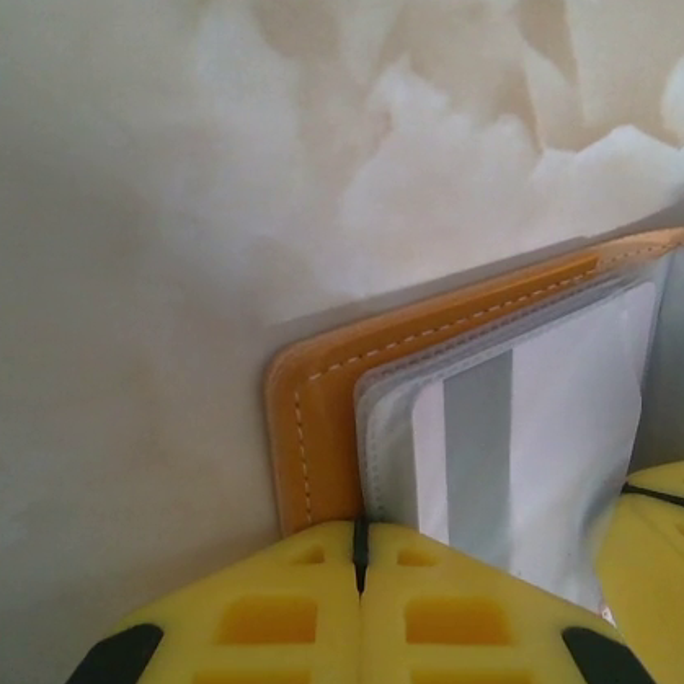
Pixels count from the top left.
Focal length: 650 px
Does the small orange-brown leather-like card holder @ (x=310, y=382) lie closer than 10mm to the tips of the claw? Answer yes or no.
no
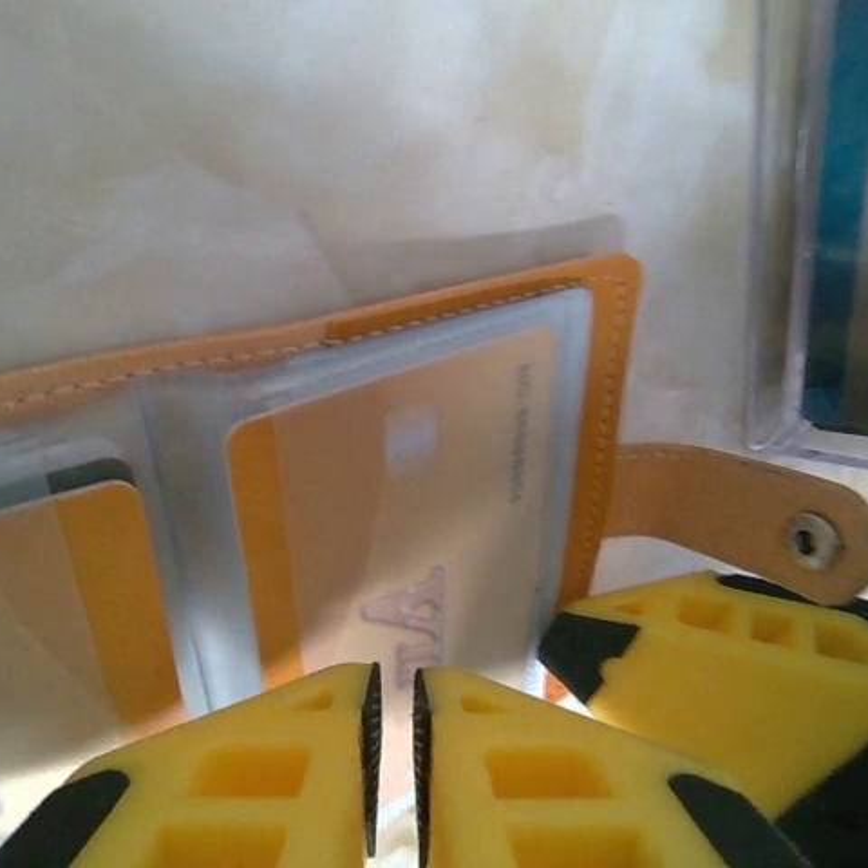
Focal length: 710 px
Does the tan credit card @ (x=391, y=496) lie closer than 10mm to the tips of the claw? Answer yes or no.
no
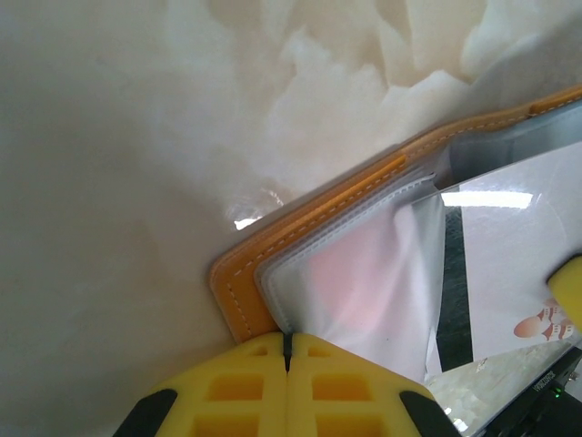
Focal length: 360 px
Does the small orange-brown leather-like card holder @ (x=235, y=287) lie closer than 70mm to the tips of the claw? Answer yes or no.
yes
